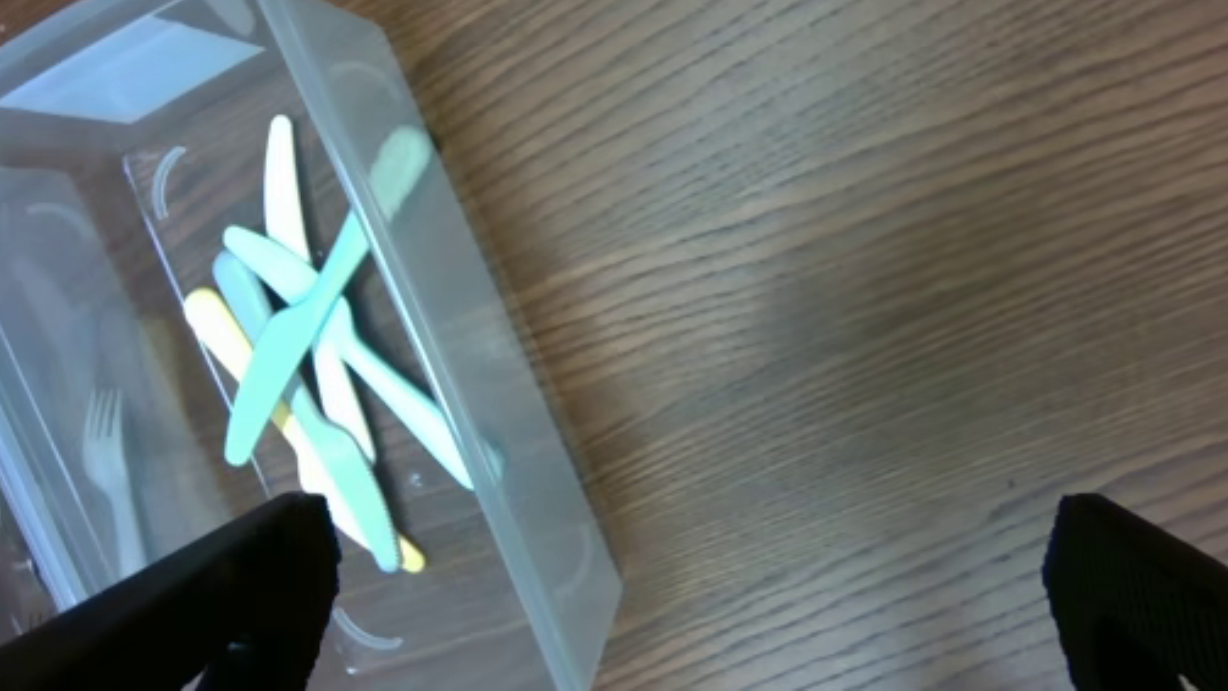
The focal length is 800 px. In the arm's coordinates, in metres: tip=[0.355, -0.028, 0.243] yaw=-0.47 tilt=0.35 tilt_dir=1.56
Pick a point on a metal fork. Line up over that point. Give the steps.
Metal fork: at (103, 421)
Going straight down, the gripper lands at: (776, 262)
Error right in the picture ≈ -0.314 m
Error up in the picture ≈ -0.080 m
Picture right, in the arm's axes = (cos(yaw), sin(yaw)) = (cos(-0.47), sin(-0.47)) = (0.892, -0.453)
Picture up, in the arm's axes = (-sin(yaw), cos(yaw)) = (0.453, 0.892)
Move = error right · picture right + error up · picture up = -0.314 · (0.892, -0.453) + (-0.080) · (0.453, 0.892) = (-0.316, 0.071) m
Target = tip + move = (0.355, -0.028) + (-0.316, 0.071) = (0.039, 0.043) m
Length of the move = √((-0.316)² + 0.071²) = 0.324 m
Lined up before moving (within 0.02 m)? 0.324 ≥ 0.02, so no
